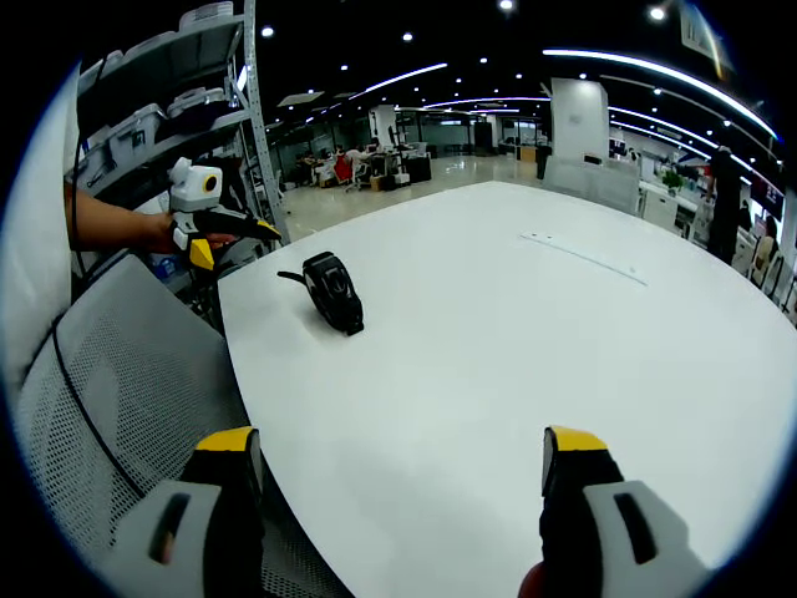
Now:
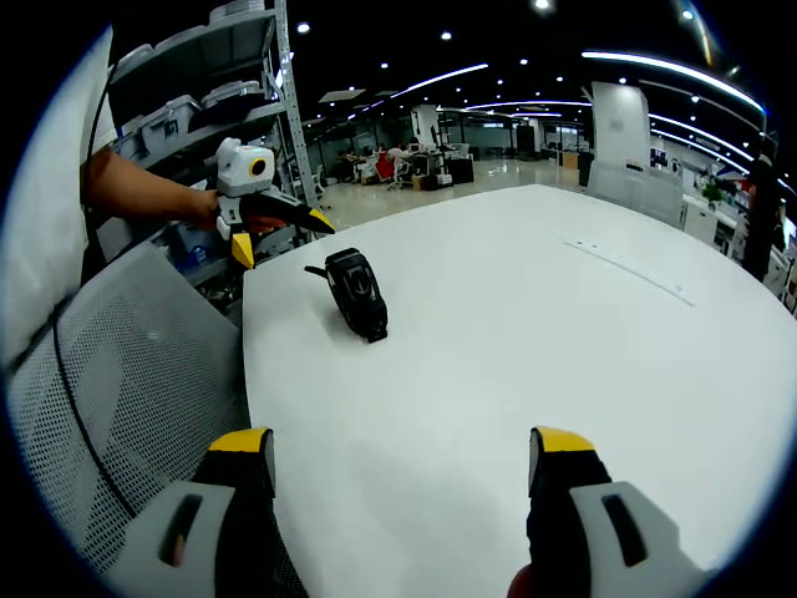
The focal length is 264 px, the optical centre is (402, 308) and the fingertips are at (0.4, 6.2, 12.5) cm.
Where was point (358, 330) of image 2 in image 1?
[336, 325]
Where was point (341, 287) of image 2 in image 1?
[320, 287]
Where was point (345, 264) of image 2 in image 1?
[322, 267]
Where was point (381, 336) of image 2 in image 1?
[358, 329]
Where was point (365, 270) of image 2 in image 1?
[341, 271]
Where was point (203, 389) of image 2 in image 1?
[197, 393]
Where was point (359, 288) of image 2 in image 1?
[337, 287]
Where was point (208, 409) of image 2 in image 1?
[201, 414]
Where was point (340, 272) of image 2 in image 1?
[318, 273]
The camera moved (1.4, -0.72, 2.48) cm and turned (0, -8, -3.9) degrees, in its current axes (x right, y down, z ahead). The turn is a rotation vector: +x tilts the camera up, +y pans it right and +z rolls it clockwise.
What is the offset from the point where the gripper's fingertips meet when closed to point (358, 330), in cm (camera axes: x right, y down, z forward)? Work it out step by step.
In image 1: (336, 325)
Lens distortion: small
With the camera's turn undone = (336, 325) rotated by (0, 8, 3.9) degrees = (373, 321)
Disparity in x = 373 − 358 = 15 px
Pixels from centre = 373 − 402 = -29 px
Depth = (focal length × move right − pixels from centre × move ahead) ÷ disparity = (264 × 1.4 − (-29) × 2.48) ÷ 15 = (369.6 − (-71.92)) ÷ 15 = 441.52 ÷ 15 = 29.4 cm
Right of the camera ≈ -5.1 cm
Down from the camera ≈ 2.6 cm
Offset = (right, down, depth) − fingertips = (-5.1, 2.6, 29.4) − (0.4, 6.2, 12.5) = (-5.5, -3.6, 16.9) cm
Is that point where the fingertips would close? no
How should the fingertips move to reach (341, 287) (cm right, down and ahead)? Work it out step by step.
In image 1: (320, 287)
Lens distortion: too large to triangulate
Estimated depth ≈ 28.4 cm
Right of the camera = (x − centre x) × depth ÷ focal length = (341 − 402) × 28.4 ÷ 264 = -6.6 cm
Down from the camera = (y − centre y) × depth ÷ focal length = (287 − 308) × 28.4 ÷ 264 = -2.3 cm
Offset = (right, down, depth) − fingertips = (-6.6, -2.3, 28.4) − (0.4, 6.2, 12.5) = (-7.0, -8.5, 15.9) cm
Is that point where the fingertips would close? no
